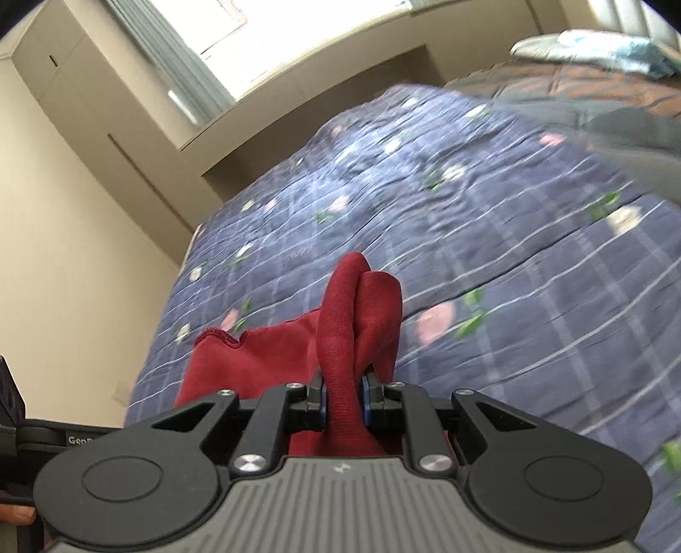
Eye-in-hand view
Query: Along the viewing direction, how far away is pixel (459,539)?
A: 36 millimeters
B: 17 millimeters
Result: A
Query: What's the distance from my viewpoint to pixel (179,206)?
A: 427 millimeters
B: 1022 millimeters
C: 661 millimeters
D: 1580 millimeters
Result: D
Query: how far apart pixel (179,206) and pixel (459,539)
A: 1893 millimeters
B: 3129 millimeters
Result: A
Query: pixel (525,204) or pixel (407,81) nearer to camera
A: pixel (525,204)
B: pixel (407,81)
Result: A
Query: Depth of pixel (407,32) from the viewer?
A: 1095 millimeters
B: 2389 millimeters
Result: A
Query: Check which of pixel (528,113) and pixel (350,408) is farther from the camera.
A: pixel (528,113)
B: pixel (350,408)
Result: A
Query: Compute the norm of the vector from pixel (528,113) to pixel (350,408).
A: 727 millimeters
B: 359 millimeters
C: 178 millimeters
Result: A
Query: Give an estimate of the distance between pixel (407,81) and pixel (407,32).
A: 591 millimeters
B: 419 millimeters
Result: A
